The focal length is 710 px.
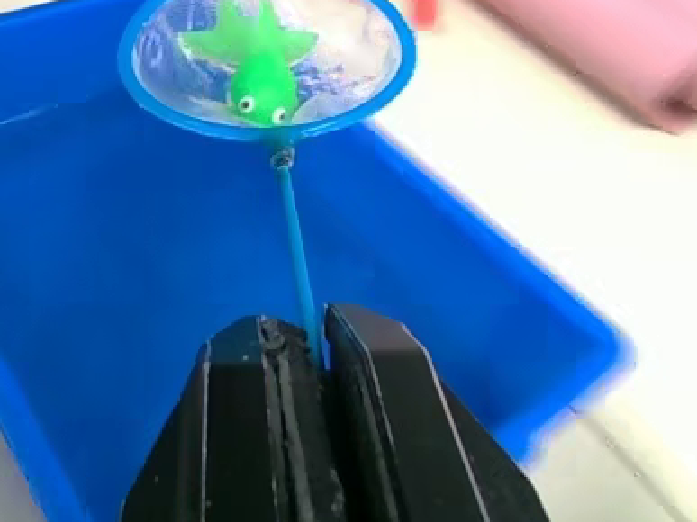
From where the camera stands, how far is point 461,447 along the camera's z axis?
0.066 m

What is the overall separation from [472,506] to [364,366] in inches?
0.69

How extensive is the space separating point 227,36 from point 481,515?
0.152m

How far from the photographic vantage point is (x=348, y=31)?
0.186 metres

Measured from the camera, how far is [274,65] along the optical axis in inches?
7.00

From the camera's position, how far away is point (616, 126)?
52.4cm

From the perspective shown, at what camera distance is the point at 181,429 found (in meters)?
0.065

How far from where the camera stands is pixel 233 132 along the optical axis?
0.553 ft

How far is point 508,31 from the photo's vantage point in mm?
582

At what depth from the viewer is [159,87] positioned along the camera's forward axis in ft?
0.576

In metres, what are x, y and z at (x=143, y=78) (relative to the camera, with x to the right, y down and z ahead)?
(-0.052, -0.047, 0.175)

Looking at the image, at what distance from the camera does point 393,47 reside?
7.25 inches

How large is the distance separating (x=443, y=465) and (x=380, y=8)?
15.2 cm

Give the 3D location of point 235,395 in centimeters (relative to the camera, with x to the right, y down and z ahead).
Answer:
(-1.1, 1.3, 6.8)

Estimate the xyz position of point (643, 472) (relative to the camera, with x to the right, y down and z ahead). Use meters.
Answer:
(0.126, 0.091, 0.319)
